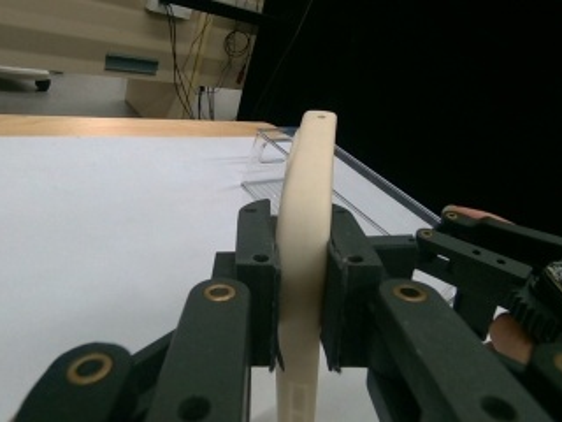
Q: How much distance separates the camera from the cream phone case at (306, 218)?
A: about 9.3 cm
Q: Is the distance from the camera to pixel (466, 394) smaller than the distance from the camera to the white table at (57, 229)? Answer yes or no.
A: yes
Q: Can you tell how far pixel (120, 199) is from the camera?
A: about 35.5 cm
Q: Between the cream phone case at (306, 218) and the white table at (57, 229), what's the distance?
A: about 27.5 cm
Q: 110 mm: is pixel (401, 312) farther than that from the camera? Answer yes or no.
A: no
